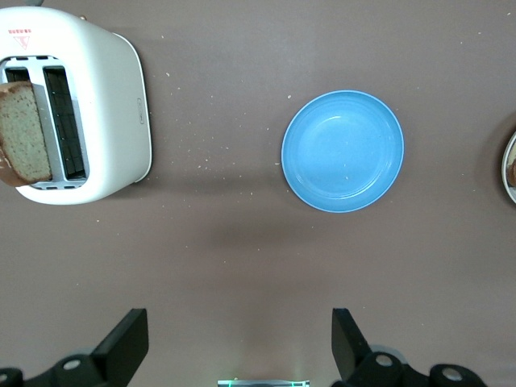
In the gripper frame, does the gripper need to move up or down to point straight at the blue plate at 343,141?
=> To aim directly at the blue plate at 343,141, the end effector must shift, in its own frame, up.
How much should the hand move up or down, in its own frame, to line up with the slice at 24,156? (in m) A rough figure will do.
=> In the gripper frame, the vertical correction needed to align with the slice at 24,156 is 0.09 m up.
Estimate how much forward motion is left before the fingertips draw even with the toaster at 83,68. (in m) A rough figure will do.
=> I'd say 0.20 m.
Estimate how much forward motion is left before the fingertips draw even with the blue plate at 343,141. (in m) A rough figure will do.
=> I'd say 0.36 m.
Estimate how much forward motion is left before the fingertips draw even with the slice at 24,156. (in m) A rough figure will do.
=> I'd say 0.18 m.
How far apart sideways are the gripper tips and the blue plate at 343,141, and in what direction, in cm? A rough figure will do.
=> For the blue plate at 343,141: 15 cm to the right.
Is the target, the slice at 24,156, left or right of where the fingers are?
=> Easy: left.
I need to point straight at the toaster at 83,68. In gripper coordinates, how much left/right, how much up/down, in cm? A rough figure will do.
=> To line the gripper up with the toaster at 83,68 in its own frame, it should move 19 cm to the left and 19 cm up.
